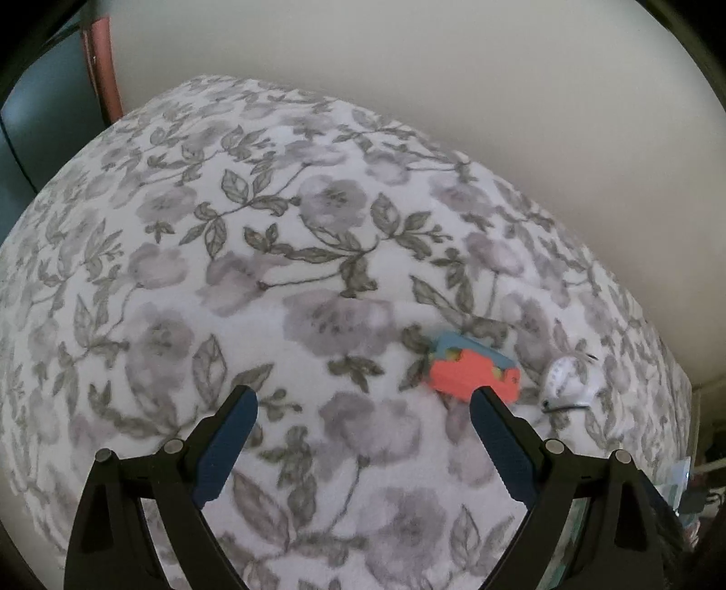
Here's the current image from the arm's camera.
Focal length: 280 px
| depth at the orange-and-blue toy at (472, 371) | 16.7 cm |
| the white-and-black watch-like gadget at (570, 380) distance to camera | 15.6 cm |
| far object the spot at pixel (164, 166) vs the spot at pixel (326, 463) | the spot at pixel (164, 166) |
